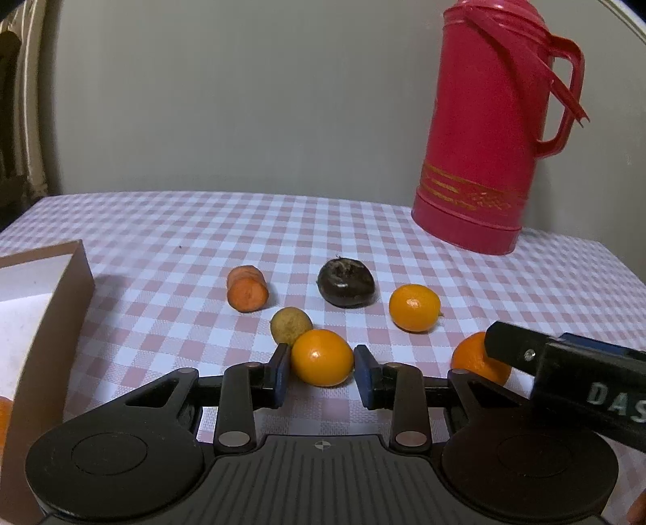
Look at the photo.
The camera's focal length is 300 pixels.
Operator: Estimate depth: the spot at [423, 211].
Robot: 35.3 cm.
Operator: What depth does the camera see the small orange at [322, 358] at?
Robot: 13.8 cm.
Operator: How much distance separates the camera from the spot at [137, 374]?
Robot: 14.8 cm.
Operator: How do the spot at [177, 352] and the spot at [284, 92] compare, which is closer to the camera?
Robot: The spot at [177, 352].
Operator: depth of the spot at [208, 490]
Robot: 4.3 cm.
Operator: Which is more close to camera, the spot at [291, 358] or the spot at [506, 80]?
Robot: The spot at [291, 358].
